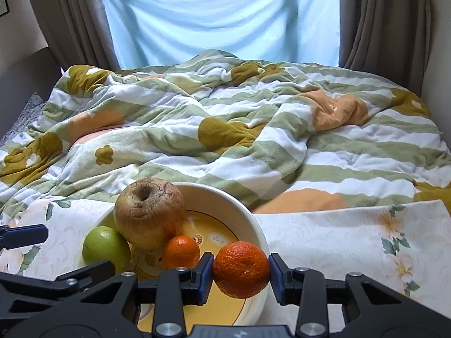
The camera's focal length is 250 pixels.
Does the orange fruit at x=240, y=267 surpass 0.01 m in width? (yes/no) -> yes
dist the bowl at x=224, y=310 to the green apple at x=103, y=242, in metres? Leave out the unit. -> 0.126
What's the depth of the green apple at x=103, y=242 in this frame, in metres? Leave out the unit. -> 0.200
